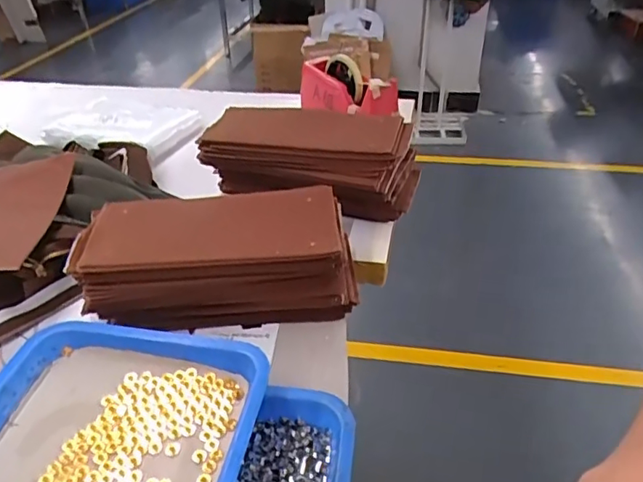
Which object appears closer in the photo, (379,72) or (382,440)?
(382,440)

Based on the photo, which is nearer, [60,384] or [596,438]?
[60,384]

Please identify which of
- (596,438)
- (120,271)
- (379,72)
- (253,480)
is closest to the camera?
(253,480)

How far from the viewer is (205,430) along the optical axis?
43.2 centimetres

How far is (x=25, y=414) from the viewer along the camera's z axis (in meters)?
0.442

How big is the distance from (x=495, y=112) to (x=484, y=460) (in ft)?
5.480

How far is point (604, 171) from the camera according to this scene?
205.4 cm

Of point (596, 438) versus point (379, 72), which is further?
point (379, 72)

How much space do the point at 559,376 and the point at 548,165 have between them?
1.041 metres

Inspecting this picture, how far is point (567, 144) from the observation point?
260.3 centimetres

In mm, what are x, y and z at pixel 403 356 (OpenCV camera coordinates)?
(212, 298, 1396)

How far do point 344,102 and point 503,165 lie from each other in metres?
1.440

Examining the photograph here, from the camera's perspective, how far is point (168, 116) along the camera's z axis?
35.32 inches

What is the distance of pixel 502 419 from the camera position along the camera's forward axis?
1313 millimetres

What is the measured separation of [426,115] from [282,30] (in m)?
0.760

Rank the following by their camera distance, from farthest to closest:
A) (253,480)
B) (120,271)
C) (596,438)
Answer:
(596,438) > (120,271) > (253,480)

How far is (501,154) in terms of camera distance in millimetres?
2269

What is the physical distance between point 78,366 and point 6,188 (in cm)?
30.8

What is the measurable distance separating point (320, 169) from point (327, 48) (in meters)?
1.658

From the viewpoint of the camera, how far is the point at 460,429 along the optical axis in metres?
1.316

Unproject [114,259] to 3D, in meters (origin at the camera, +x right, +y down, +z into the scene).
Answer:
(-0.199, 0.018, 0.519)

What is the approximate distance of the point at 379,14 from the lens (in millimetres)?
2263

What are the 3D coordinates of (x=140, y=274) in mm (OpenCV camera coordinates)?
(-173, 32, 515)
